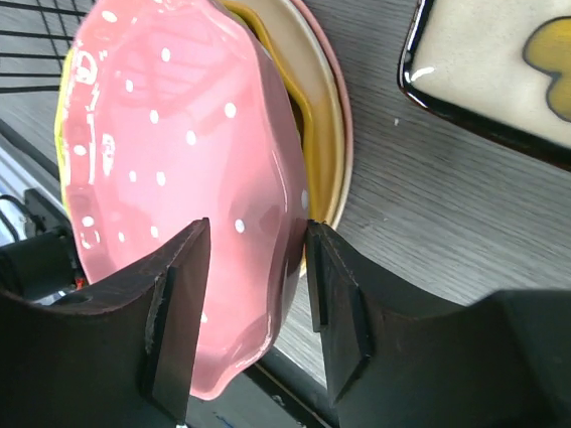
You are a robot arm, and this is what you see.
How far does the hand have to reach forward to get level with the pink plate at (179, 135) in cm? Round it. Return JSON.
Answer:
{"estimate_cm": 5}
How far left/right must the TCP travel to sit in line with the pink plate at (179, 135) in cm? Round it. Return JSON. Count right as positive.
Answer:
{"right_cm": -4}
